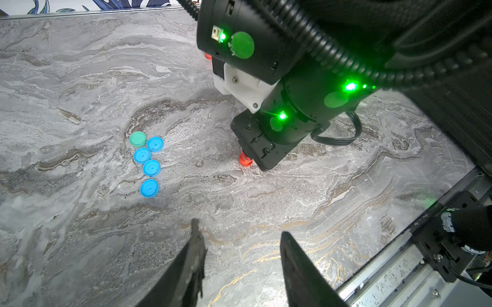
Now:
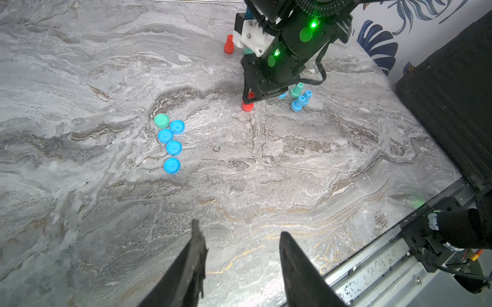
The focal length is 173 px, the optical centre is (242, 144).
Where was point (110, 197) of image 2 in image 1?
[80, 231]
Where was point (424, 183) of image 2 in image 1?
[433, 178]
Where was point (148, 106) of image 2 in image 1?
[124, 124]
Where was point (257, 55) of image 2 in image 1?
moved
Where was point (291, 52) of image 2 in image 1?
moved
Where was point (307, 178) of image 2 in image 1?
[301, 187]
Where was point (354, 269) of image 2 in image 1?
[361, 286]
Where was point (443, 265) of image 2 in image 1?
[464, 272]
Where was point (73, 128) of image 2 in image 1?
[40, 157]
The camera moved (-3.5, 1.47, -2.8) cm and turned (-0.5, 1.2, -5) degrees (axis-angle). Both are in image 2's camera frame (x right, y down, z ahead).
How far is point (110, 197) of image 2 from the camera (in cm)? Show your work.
Match in image 1: (80, 231)
Lens distortion: small
Without the rotation = (80, 231) rotated by (0.5, -1.2, 5) degrees = (67, 216)
Parallax in x = 67 - 110 = -43 px
Pixels from centre = 67 - 242 = -175 px
Depth = (focal length * move right - pixels from centre * move ahead) / parallax = (173 * (-3.5) - (-175) * (-2.8)) / (-43) = (-605.5 - 490) / (-43) = -1095.5 / (-43) = 25.5 cm
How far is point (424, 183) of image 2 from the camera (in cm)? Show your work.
Match in image 1: (433, 178)
Lens distortion: small
Without the rotation = (433, 178) rotated by (0.5, -1.2, 5) degrees = (421, 192)
Parallax in y = 192 - 183 = 9 px, too small to triangulate
Depth by eye ~ 40.9 cm
